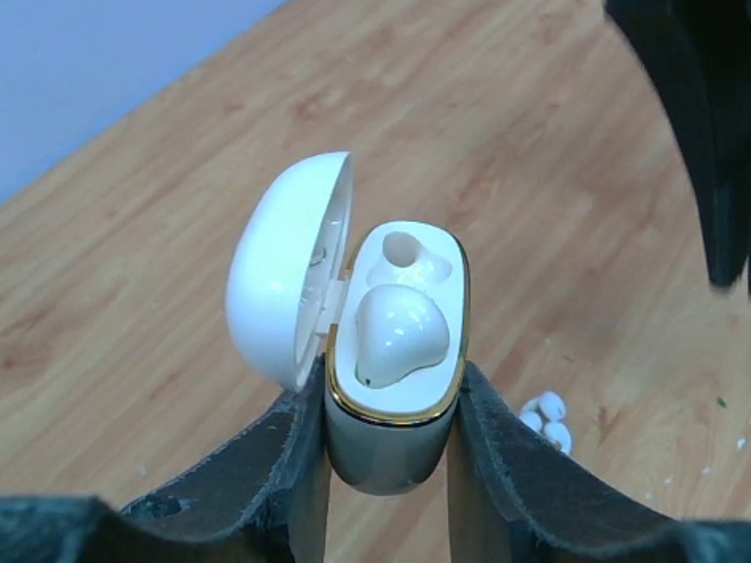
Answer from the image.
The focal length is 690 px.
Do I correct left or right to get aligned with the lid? Left.
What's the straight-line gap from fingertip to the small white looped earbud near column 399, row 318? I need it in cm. 4.5 cm.
